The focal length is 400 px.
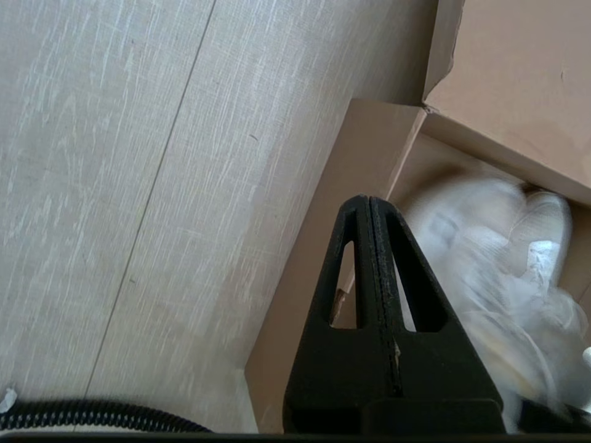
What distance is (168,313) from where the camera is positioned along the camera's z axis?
37.4cm

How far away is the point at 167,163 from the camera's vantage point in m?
0.33

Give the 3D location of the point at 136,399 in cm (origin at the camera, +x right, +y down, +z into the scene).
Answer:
(-15.2, 17.2, 39.4)

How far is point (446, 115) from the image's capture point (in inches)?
9.75

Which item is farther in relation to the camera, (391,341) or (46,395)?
(46,395)

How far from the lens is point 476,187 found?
1.124 feet

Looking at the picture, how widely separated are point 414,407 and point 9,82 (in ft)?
1.11

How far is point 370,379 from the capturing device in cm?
7.0

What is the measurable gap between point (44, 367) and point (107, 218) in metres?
0.15

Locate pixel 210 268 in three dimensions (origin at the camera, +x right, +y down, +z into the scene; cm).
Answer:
(-7.6, 4.3, 37.0)

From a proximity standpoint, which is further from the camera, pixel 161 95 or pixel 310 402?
pixel 161 95

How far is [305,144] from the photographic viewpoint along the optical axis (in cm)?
35.3

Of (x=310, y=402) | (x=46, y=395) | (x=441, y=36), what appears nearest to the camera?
(x=310, y=402)

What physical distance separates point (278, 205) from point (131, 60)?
160mm

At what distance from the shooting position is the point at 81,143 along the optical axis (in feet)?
1.03

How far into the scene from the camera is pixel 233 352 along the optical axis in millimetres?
402

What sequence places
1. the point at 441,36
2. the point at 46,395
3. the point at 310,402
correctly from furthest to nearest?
the point at 46,395
the point at 441,36
the point at 310,402

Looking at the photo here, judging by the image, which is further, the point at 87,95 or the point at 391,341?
the point at 87,95

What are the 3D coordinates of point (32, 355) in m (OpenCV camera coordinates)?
(-0.225, 0.116, 0.360)

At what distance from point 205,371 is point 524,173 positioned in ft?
1.17

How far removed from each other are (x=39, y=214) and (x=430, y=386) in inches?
13.33

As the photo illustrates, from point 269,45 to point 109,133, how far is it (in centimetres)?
14.1

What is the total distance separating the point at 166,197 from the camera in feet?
1.12
